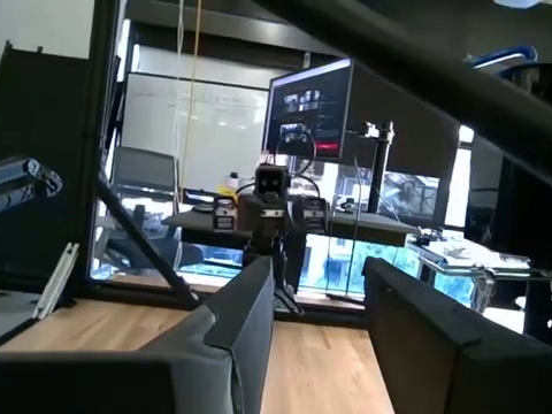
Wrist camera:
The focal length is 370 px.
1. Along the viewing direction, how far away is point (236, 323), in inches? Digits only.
2.6
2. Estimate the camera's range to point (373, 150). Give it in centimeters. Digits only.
168.3
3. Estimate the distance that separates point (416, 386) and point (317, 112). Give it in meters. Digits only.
1.272
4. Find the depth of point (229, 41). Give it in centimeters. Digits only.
307.2
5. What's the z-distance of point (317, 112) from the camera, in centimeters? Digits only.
128.4
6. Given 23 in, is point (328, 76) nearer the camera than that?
No
